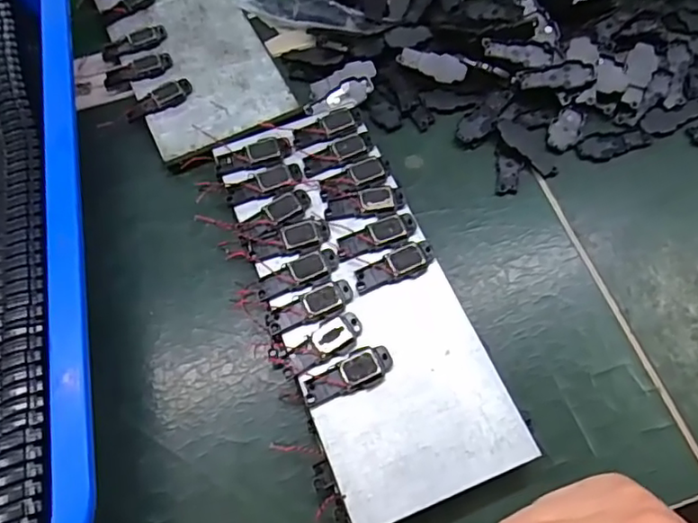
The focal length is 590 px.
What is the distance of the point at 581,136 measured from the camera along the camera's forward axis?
1.051 ft

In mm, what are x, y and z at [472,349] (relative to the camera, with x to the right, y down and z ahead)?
(54, 38, 256)

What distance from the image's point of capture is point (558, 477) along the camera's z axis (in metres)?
0.246

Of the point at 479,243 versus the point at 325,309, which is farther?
the point at 479,243

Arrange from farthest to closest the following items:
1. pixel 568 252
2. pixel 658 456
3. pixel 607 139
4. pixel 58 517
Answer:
1. pixel 607 139
2. pixel 568 252
3. pixel 658 456
4. pixel 58 517

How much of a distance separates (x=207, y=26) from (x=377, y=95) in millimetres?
117

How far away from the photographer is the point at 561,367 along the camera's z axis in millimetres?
266

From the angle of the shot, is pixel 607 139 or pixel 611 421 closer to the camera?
pixel 611 421

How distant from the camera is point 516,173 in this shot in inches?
12.30

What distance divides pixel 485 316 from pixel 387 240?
0.194ft

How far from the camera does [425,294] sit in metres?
0.269

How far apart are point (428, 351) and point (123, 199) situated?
18.0 centimetres

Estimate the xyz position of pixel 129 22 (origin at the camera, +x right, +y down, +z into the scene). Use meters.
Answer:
(-0.136, -0.148, 0.366)

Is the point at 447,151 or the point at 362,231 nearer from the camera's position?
the point at 362,231

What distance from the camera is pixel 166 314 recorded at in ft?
0.932

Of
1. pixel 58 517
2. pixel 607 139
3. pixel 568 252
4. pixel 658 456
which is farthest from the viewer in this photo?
pixel 607 139

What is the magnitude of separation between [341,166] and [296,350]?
9.8 cm

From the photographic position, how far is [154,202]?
1.032 ft

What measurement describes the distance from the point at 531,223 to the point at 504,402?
100 mm

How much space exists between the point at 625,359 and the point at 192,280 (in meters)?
0.208

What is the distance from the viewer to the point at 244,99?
1.094 ft

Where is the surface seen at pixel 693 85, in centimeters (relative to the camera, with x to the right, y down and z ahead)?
(19.3, -9.9, 32.9)

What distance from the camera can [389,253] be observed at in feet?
0.896
